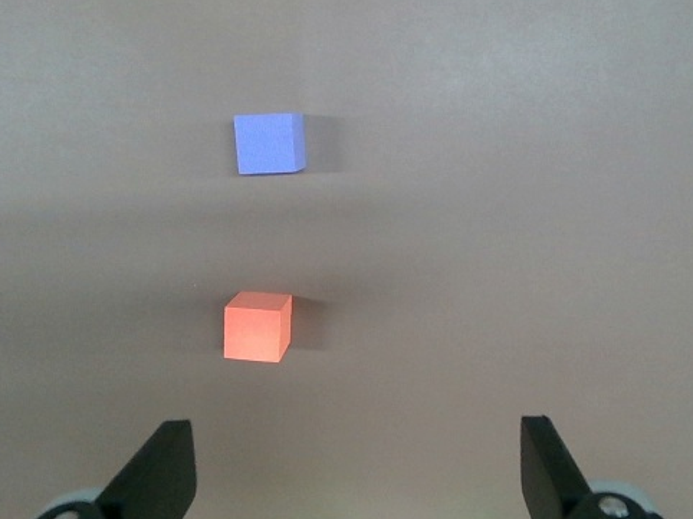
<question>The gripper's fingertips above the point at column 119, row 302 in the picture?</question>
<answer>no</answer>
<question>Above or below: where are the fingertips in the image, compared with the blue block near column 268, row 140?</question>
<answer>below</answer>
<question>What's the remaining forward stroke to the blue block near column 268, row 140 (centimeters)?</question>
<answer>41.7 cm</answer>
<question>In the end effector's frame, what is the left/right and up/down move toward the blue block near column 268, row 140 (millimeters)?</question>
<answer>left 114 mm / up 99 mm</answer>
